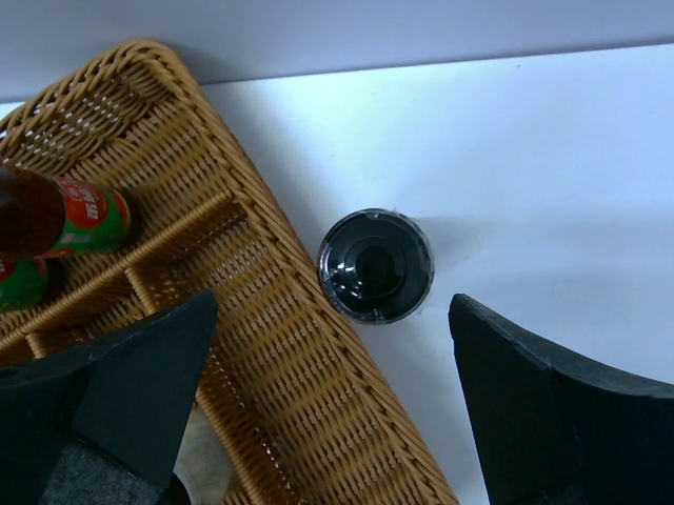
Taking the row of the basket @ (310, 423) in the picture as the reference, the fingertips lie above it.
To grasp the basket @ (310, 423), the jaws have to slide left.
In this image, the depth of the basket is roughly 29.9 centimeters.
